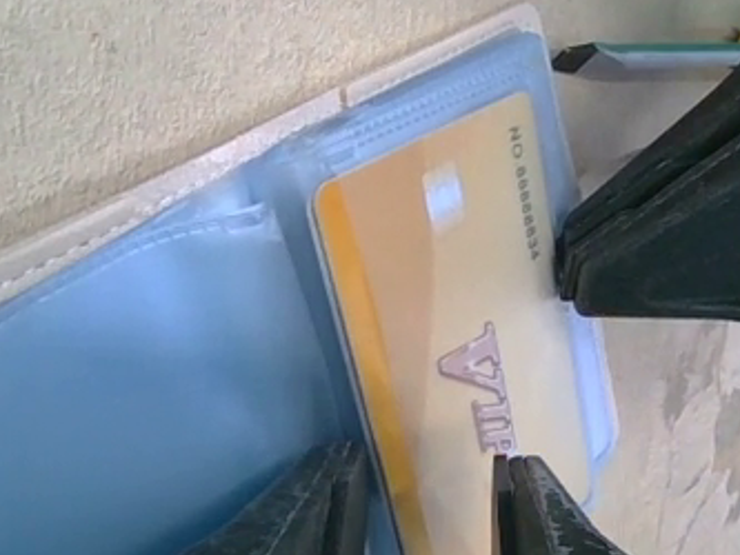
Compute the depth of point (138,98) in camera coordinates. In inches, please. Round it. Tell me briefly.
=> I'd estimate 5 in.
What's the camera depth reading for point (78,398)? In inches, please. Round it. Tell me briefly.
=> That's 5 in.
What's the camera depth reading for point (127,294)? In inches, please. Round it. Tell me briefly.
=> 5 in or so.
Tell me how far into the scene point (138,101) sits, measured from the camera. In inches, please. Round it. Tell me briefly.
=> That's 5 in.
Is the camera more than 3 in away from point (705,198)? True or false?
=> true
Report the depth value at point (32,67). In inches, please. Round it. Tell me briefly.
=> Roughly 5 in from the viewpoint.
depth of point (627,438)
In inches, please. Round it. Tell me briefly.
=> Its depth is about 9 in.
